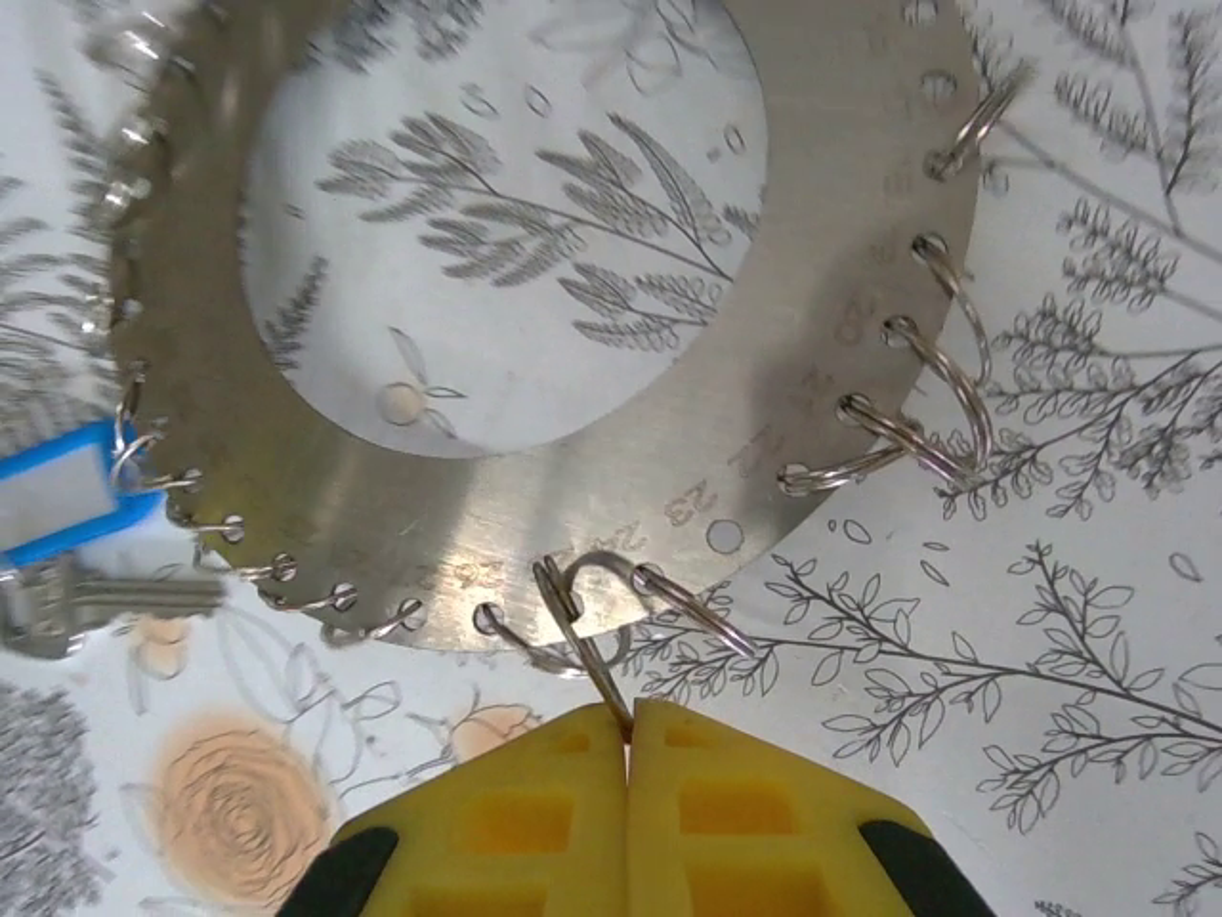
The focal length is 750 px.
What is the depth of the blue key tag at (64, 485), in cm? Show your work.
Actual span ≈ 2.2 cm
Edge pixels: (48, 442), (87, 542)
Span in pixels = √((87 - 48)² + (542 - 442)²) = 107 px
Distance = focal length · actual span / span in pixels = 750 · 2.2 / 107 = 15.4 cm
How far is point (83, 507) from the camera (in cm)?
14.5
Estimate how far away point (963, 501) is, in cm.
12.1
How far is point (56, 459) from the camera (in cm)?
14.6
